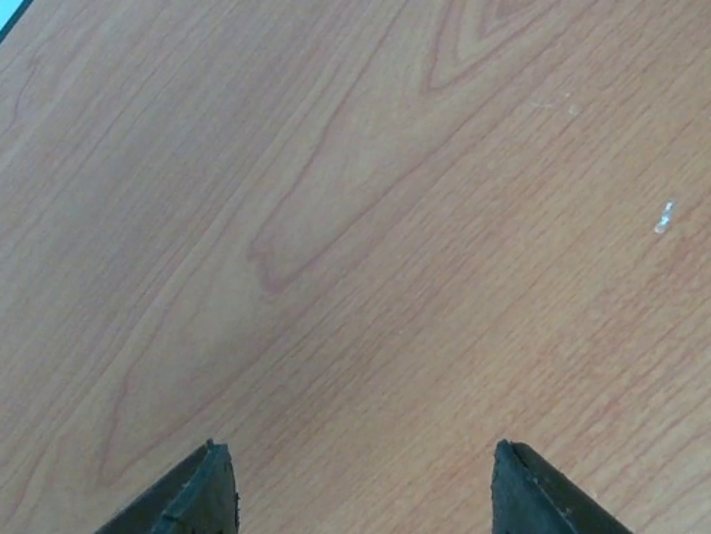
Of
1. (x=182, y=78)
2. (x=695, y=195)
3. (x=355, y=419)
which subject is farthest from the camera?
(x=182, y=78)

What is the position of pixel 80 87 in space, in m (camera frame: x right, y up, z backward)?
(-0.128, 0.084, -0.261)

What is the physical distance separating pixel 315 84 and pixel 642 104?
0.115 metres

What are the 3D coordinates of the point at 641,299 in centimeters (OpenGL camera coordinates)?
(8.4, -1.0, -16.6)

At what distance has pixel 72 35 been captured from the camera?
26.8cm

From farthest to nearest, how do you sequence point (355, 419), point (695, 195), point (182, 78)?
point (182, 78)
point (355, 419)
point (695, 195)

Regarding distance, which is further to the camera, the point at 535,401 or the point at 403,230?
the point at 403,230

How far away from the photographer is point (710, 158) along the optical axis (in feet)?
0.543

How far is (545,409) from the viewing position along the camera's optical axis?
17.0cm

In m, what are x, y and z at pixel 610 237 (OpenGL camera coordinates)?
(0.078, 0.009, -0.172)

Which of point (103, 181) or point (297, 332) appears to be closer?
point (297, 332)

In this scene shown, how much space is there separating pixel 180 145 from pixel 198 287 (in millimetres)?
62

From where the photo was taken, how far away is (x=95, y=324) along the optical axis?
23.6 centimetres

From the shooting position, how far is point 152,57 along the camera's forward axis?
248 mm

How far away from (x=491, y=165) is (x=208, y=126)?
4.58 inches

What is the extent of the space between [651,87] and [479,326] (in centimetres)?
9.1

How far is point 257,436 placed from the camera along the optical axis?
0.202m

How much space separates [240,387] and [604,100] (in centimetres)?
15.9

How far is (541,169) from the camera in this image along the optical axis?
0.182 meters

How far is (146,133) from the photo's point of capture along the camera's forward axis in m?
0.243

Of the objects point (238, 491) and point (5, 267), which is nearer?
point (238, 491)

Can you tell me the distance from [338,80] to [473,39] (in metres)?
0.051

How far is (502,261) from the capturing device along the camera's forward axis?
0.182 meters
